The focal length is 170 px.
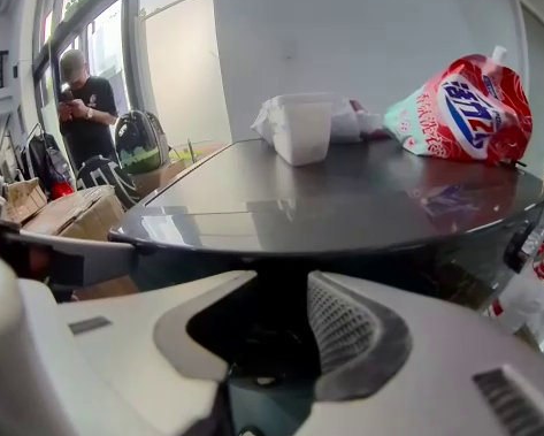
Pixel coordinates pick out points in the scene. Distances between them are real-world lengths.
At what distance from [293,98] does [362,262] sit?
17.8cm

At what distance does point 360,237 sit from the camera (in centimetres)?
10.4

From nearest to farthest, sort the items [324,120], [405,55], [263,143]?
1. [324,120]
2. [263,143]
3. [405,55]

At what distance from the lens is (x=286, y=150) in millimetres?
219

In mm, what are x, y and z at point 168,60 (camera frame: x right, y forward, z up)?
(-837, 894, 1161)

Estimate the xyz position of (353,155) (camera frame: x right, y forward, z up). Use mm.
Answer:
(125, 235, 92)

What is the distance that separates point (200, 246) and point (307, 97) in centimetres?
18.8

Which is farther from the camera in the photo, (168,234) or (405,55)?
(405,55)

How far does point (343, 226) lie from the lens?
0.116 m

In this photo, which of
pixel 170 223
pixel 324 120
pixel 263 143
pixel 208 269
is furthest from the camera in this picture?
pixel 263 143

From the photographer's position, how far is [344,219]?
0.400ft

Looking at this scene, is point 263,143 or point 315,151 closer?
point 315,151

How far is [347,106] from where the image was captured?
0.910 feet

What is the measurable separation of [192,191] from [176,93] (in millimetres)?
1383

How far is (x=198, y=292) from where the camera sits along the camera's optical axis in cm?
7.8

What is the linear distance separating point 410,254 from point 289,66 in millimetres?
963

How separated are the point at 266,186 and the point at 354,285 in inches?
5.32

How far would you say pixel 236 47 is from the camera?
0.622 metres

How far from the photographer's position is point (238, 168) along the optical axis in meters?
0.258

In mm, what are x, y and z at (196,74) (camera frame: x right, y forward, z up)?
(-576, 938, 1006)

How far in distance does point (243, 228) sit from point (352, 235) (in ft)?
0.254

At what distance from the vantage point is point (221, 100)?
1.026m

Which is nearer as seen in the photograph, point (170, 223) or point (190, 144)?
point (170, 223)
